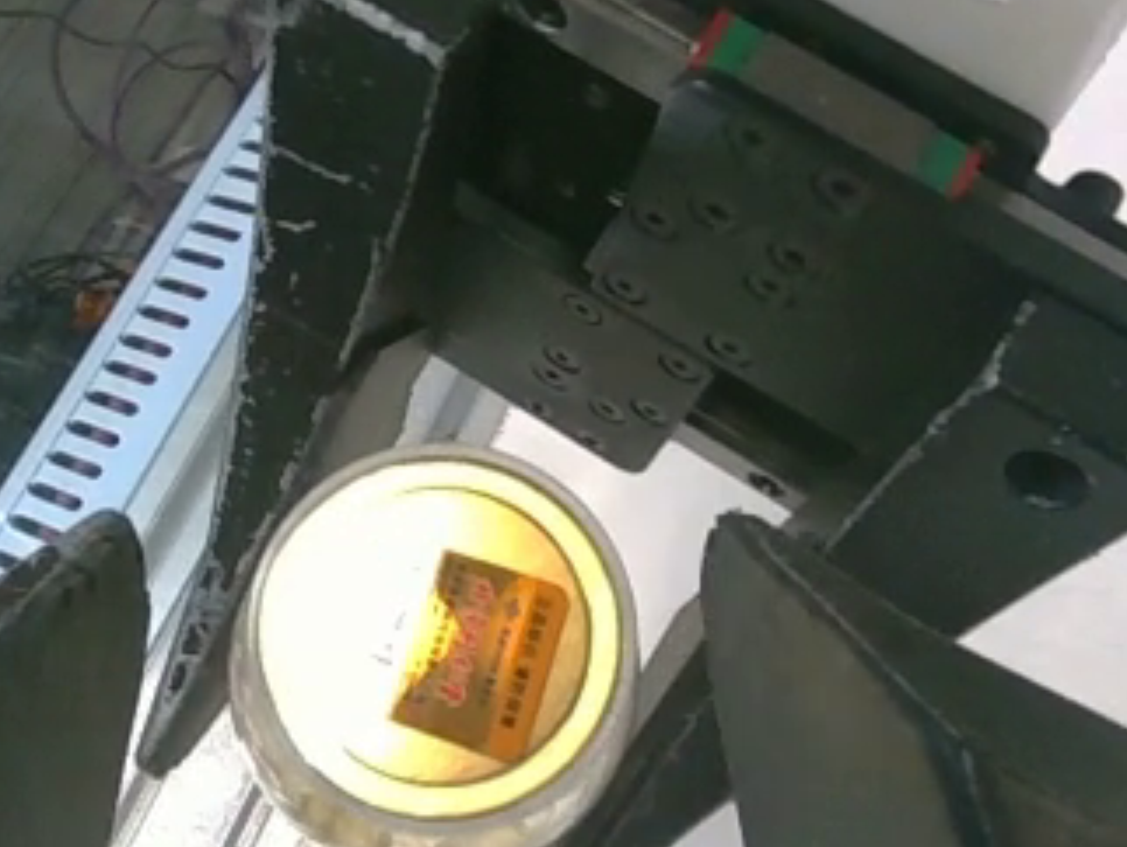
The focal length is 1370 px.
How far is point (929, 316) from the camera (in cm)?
14.3
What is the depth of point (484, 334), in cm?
20.4
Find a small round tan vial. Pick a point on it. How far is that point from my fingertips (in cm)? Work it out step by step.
Where the fingertips would meet: pixel (426, 549), depth ≈ 14.9 cm
Small round tan vial: pixel (439, 621), depth ≈ 13.6 cm
Ahead = object depth − fingertip depth = 13.6 − 14.9 = -1.3 cm
Right of the fingertips ≈ 0.1 cm
Down from the fingertips ≈ 0.6 cm
Straight-line distance = √(ahead² + right² + down²) = √((-1.3)² + 0.1² + 0.6²) = 1.4 cm
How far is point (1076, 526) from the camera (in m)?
0.131
